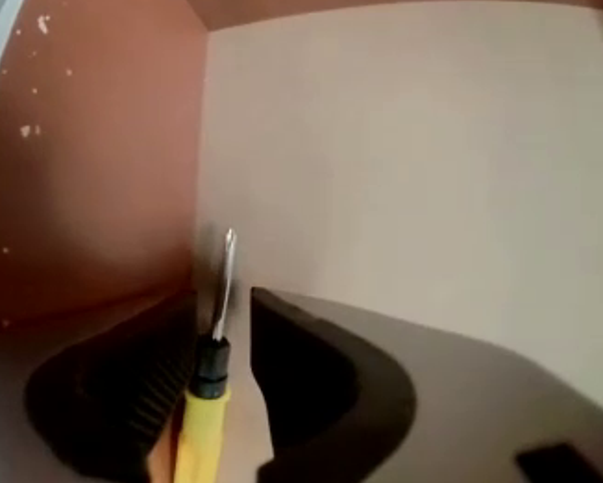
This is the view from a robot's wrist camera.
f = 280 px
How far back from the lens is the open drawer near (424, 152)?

114 millimetres from the camera.

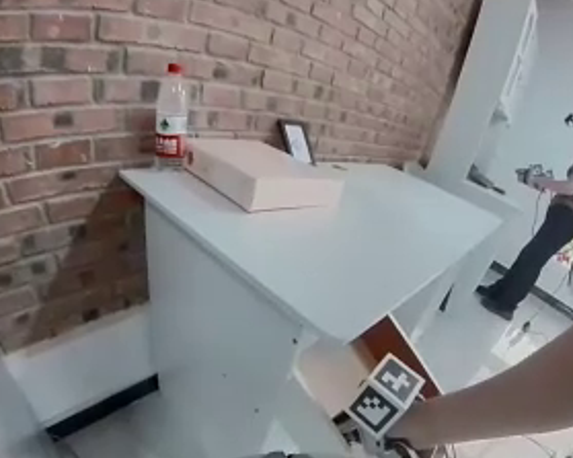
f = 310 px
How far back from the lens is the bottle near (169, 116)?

636 millimetres from the camera.

